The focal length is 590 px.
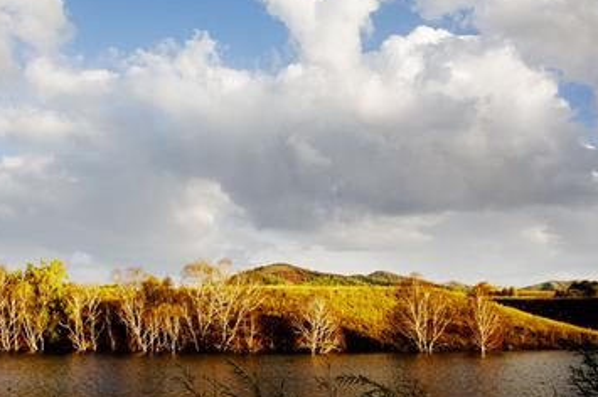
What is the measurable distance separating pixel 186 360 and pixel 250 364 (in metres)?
10.4

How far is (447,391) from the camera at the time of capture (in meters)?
48.0

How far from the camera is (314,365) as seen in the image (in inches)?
2742

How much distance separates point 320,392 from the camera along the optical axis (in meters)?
46.4

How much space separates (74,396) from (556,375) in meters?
45.1

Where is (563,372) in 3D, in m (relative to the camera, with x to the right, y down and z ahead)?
(26.50, 17.87, 62.52)

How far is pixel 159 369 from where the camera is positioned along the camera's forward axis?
6528 cm

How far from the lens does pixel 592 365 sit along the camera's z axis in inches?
460

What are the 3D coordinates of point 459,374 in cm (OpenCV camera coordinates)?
(1588, 1784, 6068)

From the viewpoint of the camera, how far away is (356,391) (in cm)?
4712

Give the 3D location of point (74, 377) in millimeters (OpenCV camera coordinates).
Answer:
(-22053, 17764, 55274)

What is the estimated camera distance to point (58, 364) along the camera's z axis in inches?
2762

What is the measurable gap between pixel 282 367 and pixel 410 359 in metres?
20.8

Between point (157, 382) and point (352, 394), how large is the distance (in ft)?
61.0

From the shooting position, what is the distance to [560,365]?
229ft

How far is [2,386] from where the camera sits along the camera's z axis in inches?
1906

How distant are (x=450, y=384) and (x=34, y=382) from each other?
37105 millimetres
